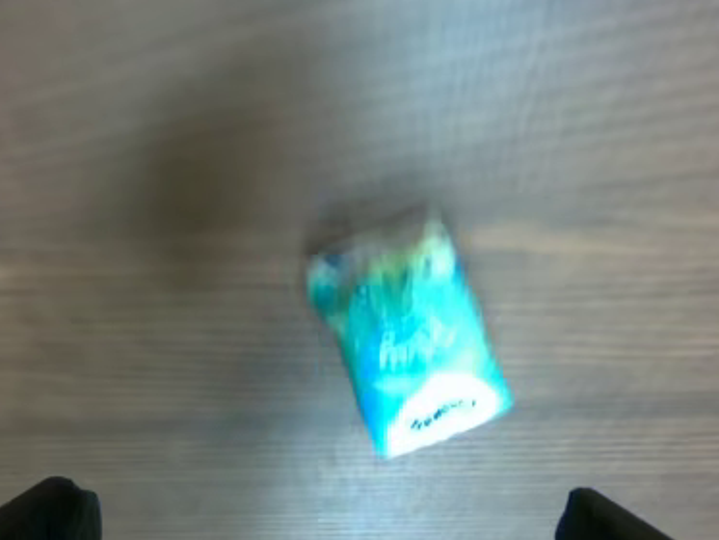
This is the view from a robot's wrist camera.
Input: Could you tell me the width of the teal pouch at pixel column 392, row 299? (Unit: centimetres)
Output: about 4.8 centimetres
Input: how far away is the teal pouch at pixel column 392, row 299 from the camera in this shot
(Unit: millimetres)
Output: about 205 millimetres
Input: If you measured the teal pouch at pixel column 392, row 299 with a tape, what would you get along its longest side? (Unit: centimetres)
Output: about 7.9 centimetres
